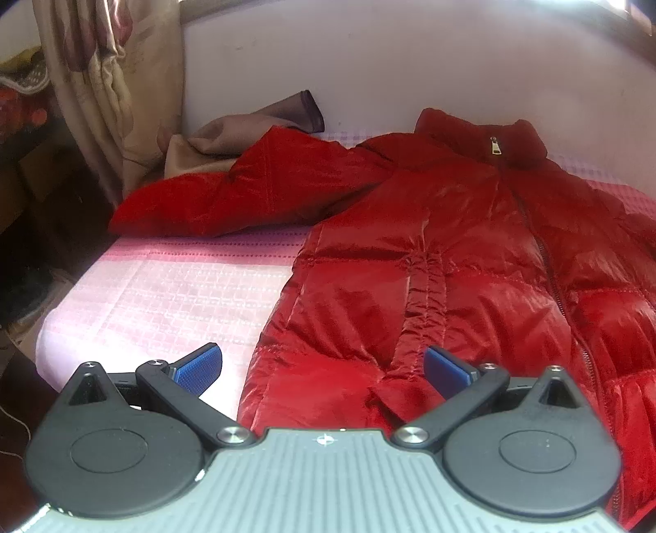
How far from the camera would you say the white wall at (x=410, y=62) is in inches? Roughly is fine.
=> 20 inches
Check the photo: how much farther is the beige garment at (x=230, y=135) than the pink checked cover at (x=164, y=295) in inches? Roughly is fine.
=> 10 inches
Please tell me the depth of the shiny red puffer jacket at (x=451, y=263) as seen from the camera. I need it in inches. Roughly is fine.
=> 10 inches
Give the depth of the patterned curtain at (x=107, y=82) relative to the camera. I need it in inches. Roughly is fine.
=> 17 inches
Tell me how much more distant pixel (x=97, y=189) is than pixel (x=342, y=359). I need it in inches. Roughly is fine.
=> 19 inches
